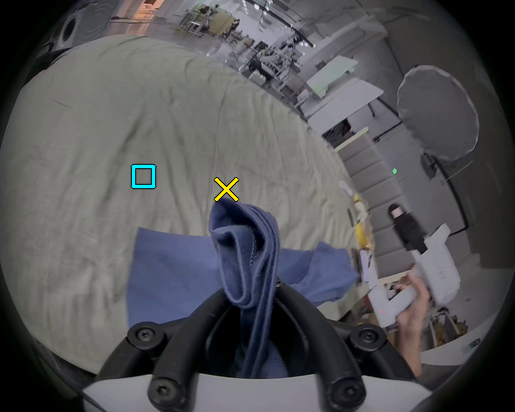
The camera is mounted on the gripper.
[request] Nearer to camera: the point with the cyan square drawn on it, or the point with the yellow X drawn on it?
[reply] The point with the cyan square drawn on it.
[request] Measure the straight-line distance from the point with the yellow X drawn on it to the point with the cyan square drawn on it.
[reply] 137 mm.
